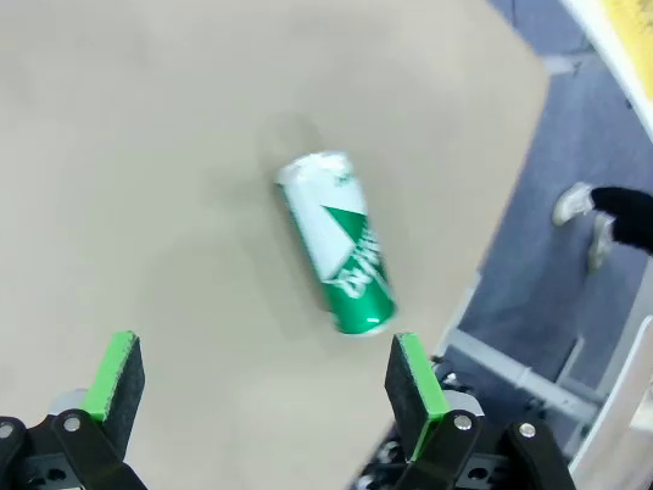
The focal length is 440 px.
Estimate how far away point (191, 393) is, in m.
0.330
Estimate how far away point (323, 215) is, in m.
0.300
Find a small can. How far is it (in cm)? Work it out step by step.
Pixel: (323, 193)
Opposite edges: (306, 155), (379, 330)
Size in the image = √((379 − 306)² + (330 − 155)²) = 190 px
Real size ≈ 14.1 cm
Distance from the camera = focal length × real size / size in the image = 440 × 14.1 / 190 = 32.7 cm
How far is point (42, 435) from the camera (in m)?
0.085
